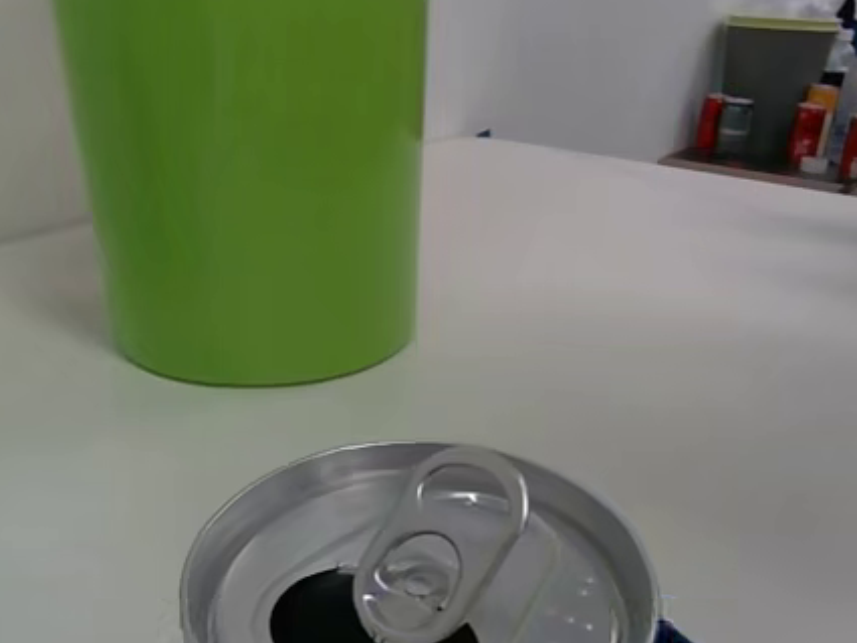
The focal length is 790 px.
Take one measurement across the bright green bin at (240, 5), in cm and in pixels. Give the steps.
Real span ≈ 14.1 cm
Opposite edges: (67, 72), (422, 72)
Span in the image = 422 - 67 = 355 px
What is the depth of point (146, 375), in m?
0.359
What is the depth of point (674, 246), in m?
0.555
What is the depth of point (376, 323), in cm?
36.2
